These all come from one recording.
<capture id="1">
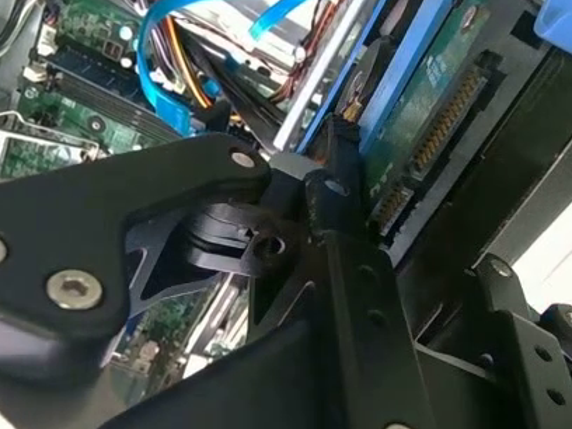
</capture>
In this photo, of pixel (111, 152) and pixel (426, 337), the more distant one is pixel (111, 152).
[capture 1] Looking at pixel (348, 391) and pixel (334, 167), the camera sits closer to pixel (348, 391).
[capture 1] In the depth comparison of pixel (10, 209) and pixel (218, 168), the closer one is pixel (10, 209).
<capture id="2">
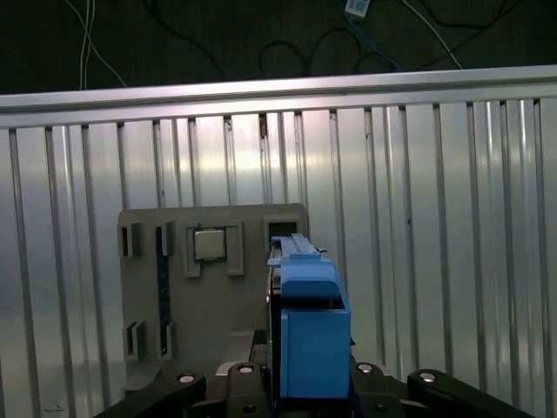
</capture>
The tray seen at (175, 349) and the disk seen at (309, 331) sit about 32.7 cm from each other.
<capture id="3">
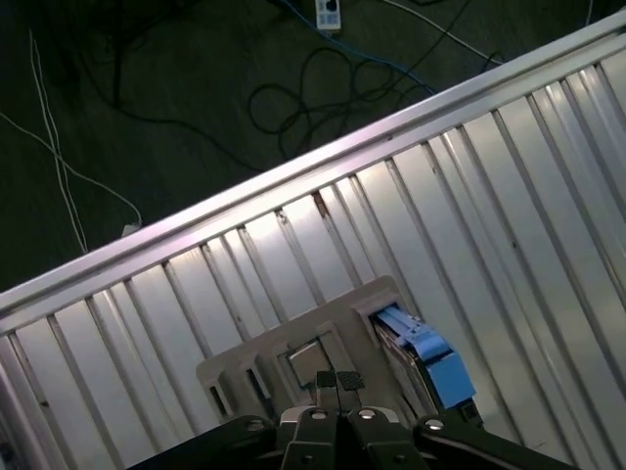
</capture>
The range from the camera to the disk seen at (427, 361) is 22.2 cm.
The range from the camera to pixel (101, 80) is 120.1 cm.
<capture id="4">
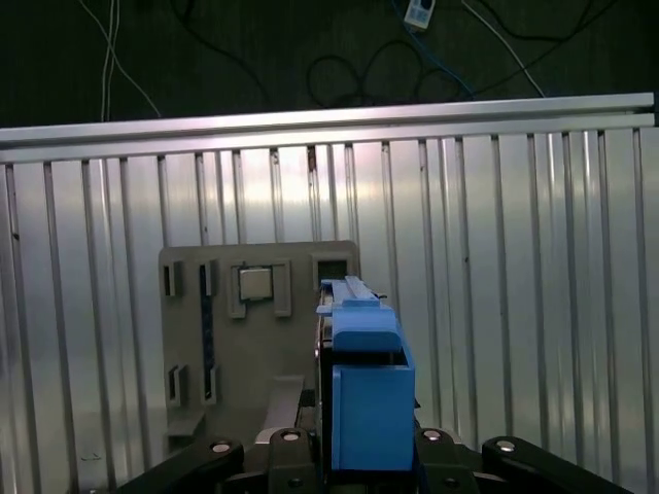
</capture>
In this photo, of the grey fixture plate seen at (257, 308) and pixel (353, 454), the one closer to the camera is pixel (353, 454).
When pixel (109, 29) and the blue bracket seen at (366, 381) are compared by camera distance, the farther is pixel (109, 29).
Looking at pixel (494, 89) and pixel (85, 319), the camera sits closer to pixel (85, 319).
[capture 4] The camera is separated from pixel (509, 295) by 44.8 cm.
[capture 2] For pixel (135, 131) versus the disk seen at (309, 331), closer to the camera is the disk seen at (309, 331).
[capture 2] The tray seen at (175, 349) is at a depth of 38.5 cm.
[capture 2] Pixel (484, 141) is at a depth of 39.9 cm.
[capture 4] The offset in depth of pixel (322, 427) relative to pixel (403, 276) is -33.4 cm.
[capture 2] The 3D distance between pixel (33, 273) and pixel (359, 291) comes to 37.2 cm.
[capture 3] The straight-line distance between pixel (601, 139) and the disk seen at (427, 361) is 33.6 cm.
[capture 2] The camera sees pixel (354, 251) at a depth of 39.7 cm.
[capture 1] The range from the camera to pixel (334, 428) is 6.6 cm.
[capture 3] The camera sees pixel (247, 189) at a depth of 37.7 cm.
